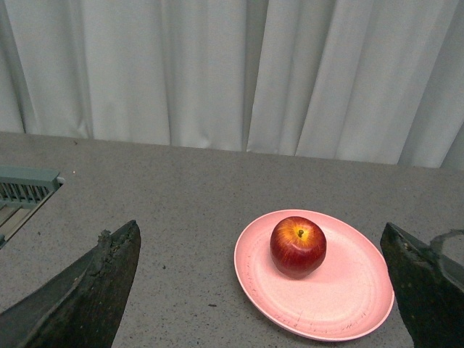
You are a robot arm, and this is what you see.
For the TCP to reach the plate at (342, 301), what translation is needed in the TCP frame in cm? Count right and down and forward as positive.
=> 14, 28, 18
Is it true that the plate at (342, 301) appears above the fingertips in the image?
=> no
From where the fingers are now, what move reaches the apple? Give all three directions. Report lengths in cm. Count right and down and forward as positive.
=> 8, 20, 22
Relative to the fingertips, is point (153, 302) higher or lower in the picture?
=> lower
